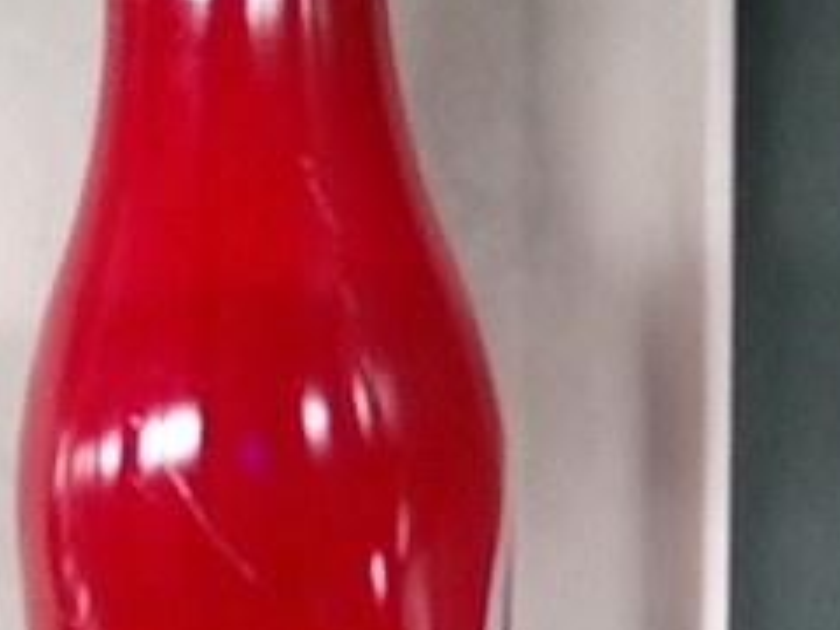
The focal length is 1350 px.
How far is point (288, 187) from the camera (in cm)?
10.7
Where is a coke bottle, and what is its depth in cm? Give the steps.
Location: (257, 432)
Endpoints: (26, 407), (495, 407)
Size in the image = 495 - 26 = 469 px
Physical size: about 4.0 cm
Distance = focal length * physical size / size in the image = 1350 * 4.0 / 469 = 11.5 cm
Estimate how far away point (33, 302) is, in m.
0.179
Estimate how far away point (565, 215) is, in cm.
16.9
